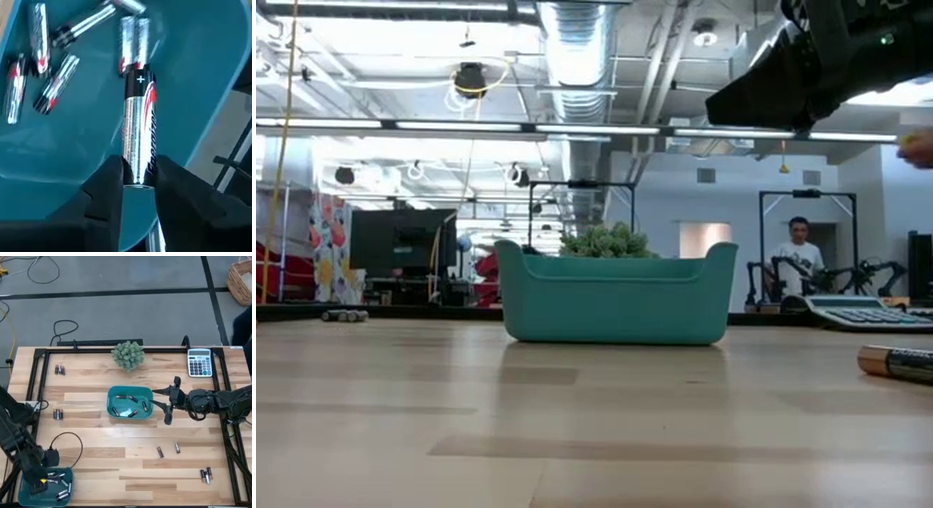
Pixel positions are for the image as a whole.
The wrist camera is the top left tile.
Operator: Where along the depth axis is the point at x=78, y=28, counting from the camera? Tell me briefly.
Robot: 7.4 in, roughly.
Operator: Check whether the point at x=58, y=29 lies at a greater depth than the point at x=52, y=187. Reply YES or NO.
Robot: NO
Operator: Depth-wise, which is further back, the point at x=51, y=132 or the point at x=42, y=38? Tell me briefly.
Robot: That would be the point at x=51, y=132.
Operator: So how far away from us is the loose cells seen at x=39, y=62 in this picture? Tell me briefly.
Robot: It's 7.3 in away.
Operator: How far into the scene is the point at x=137, y=242, counting from the camera? Tell me briefly.
Robot: 8.1 in, roughly.
